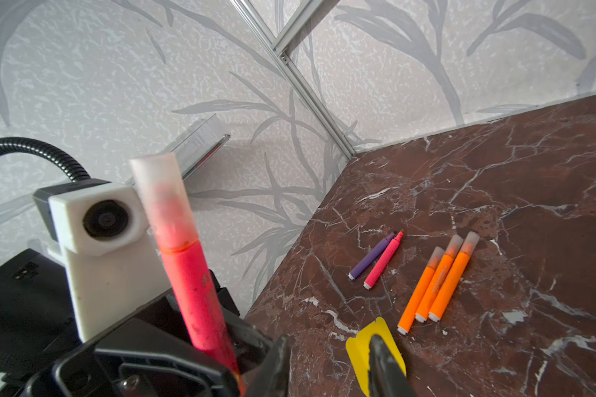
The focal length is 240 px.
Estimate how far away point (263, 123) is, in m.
0.713
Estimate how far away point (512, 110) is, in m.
0.485
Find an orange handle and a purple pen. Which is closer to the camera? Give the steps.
Orange handle: pixel (456, 271), depth ~ 32.5 cm
Purple pen: pixel (381, 245), depth ~ 45.0 cm
Compare the depths: 32.5 < 45.0
Closer to the camera: orange handle
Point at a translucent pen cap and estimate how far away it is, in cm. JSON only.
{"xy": [156, 173], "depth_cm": 9.0}
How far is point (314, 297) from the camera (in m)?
0.501
